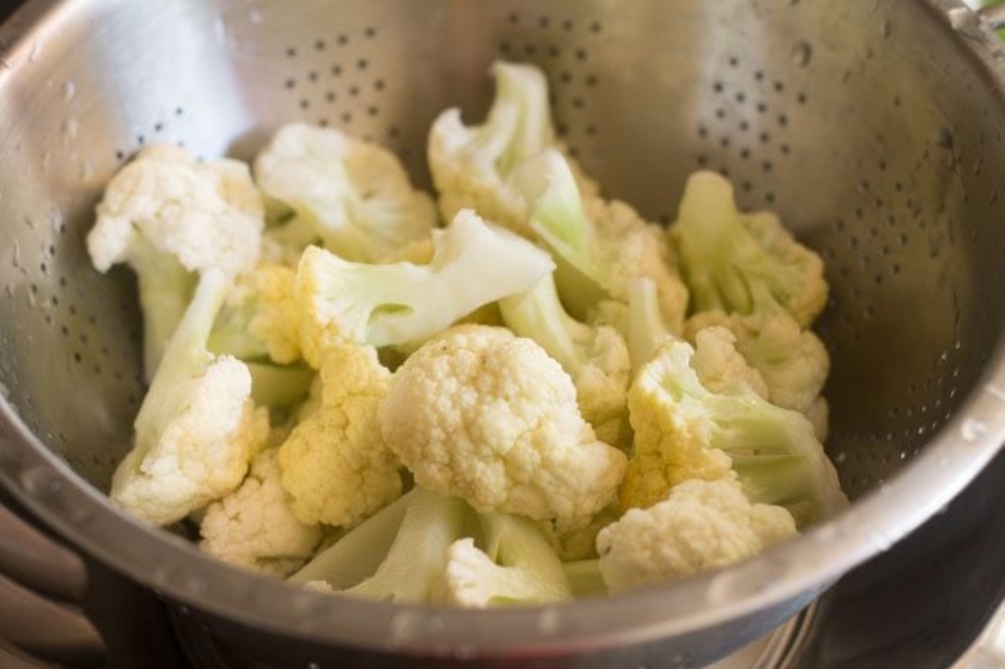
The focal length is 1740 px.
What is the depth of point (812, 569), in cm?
35.4
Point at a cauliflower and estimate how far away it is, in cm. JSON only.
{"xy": [190, 422], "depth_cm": 43.9}
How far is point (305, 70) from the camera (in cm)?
52.8
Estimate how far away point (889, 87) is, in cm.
48.1
